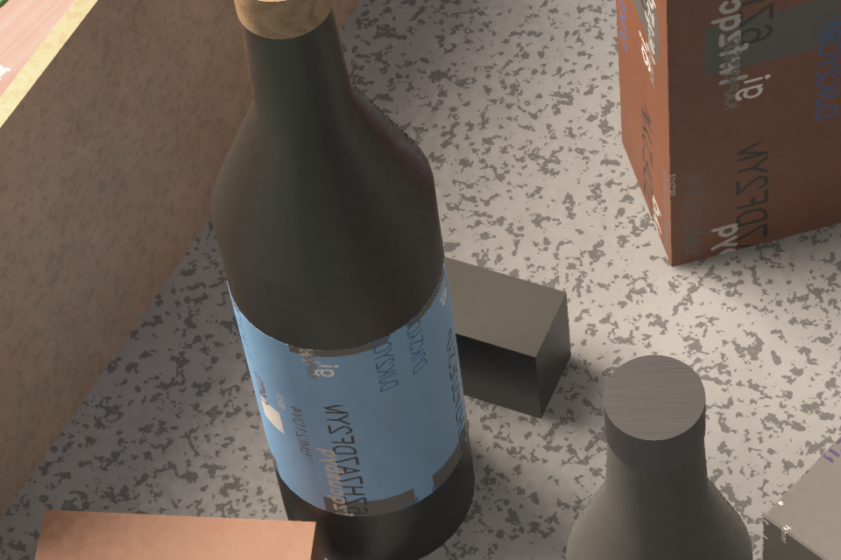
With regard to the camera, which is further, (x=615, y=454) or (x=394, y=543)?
(x=394, y=543)

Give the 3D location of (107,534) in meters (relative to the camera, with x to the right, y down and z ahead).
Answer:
(-0.118, 0.096, 0.998)

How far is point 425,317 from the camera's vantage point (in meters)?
0.906

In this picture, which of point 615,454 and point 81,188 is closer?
point 615,454

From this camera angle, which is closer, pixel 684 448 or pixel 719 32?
pixel 684 448

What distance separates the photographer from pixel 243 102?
111.3cm

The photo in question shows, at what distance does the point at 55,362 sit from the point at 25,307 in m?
0.044

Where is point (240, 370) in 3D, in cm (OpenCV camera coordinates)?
(-7.3, 3.7, 107.5)

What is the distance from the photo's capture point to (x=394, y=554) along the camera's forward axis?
1.007 m

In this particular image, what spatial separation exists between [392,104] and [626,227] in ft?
0.403

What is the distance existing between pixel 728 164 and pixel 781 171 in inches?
1.03

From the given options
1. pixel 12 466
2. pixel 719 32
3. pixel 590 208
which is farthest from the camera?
pixel 590 208

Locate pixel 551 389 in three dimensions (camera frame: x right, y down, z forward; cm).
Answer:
(5.2, 4.4, 105.0)

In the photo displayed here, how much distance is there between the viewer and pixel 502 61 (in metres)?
1.159

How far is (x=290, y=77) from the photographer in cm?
81.4

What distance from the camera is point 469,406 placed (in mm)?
1055

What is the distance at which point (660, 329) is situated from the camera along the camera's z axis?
106.8cm

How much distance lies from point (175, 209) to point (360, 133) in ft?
0.844

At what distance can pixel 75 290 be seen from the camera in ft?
3.391

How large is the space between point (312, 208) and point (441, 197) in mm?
272

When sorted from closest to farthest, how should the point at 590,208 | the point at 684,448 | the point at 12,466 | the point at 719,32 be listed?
the point at 684,448 → the point at 719,32 → the point at 12,466 → the point at 590,208

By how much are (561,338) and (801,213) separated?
4.60 inches

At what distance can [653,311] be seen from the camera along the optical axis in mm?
1074
